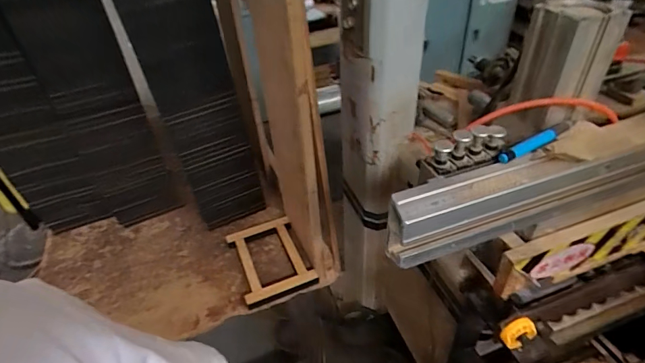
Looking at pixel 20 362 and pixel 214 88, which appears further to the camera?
pixel 214 88

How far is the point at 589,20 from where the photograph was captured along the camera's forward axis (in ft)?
1.20

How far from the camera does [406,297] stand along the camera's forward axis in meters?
1.55

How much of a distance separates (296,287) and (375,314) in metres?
0.83

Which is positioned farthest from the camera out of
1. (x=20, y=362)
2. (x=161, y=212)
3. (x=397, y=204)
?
(x=161, y=212)

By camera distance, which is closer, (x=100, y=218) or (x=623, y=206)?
(x=623, y=206)

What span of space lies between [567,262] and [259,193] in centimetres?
88.8

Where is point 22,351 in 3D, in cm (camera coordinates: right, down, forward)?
(-15.6, 8.9, 19.9)

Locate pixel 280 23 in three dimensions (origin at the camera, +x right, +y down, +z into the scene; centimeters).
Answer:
(-7.6, -28.4, 68.8)

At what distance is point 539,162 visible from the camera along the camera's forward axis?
15.66 inches

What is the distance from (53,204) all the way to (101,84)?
481 millimetres

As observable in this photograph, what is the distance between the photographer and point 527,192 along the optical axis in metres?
0.40

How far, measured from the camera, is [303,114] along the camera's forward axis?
29.63 inches

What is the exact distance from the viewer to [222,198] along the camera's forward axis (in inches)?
47.55

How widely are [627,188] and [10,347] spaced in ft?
2.07

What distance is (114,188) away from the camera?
121.4 cm

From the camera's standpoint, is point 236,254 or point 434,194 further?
point 236,254

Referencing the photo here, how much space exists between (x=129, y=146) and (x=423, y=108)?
2.945 feet

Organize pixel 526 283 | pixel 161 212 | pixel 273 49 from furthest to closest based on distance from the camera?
pixel 161 212, pixel 273 49, pixel 526 283

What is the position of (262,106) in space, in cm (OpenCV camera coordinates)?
(-19.0, -23.6, 120.1)

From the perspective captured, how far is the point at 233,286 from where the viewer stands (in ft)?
3.36

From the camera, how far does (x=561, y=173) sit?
40.0cm

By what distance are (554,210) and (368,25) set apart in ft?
1.87
